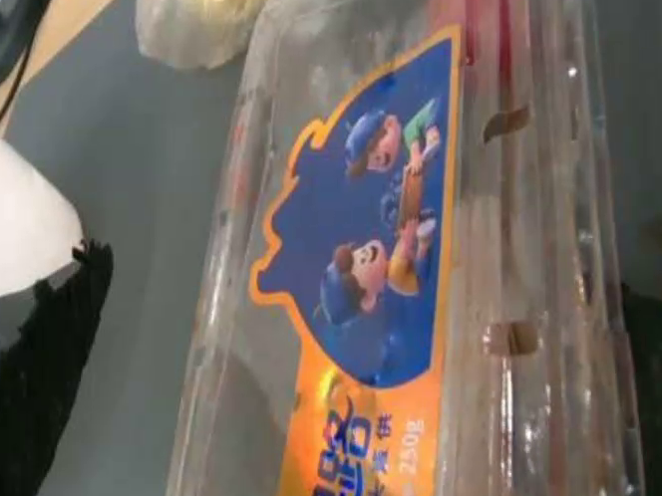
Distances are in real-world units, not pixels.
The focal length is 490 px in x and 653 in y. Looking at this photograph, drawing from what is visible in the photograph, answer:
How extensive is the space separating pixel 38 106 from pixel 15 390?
44.6cm

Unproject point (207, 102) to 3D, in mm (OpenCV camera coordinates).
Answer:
(-63, -56, 245)

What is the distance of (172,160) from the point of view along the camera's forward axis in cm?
24.9

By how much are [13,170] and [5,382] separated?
0.21 m

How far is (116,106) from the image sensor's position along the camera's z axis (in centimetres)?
31.9

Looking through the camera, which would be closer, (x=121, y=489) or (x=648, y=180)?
(x=648, y=180)

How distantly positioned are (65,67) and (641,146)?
446mm

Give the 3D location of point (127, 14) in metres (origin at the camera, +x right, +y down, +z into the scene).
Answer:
(-0.157, -0.136, 0.361)

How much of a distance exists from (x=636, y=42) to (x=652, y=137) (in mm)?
21

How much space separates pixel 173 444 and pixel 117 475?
0.136 feet

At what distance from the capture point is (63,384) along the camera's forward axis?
3.53 inches

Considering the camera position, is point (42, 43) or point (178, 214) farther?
point (42, 43)

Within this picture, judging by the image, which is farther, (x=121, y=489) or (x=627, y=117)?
(x=121, y=489)

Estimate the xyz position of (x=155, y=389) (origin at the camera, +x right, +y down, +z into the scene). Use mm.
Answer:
(-76, 46, 202)

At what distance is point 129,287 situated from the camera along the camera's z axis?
238 millimetres

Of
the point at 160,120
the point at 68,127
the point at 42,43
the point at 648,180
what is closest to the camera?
the point at 648,180

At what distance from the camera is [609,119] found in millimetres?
127

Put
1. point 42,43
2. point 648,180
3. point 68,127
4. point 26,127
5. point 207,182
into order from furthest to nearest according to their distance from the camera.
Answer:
point 42,43 → point 26,127 → point 68,127 → point 207,182 → point 648,180

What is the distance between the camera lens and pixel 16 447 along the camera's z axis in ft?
0.24

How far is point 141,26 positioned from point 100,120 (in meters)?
0.11

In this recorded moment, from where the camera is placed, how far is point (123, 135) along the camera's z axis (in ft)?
0.97

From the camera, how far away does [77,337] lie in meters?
0.09

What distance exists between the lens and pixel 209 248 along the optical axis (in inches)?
7.94
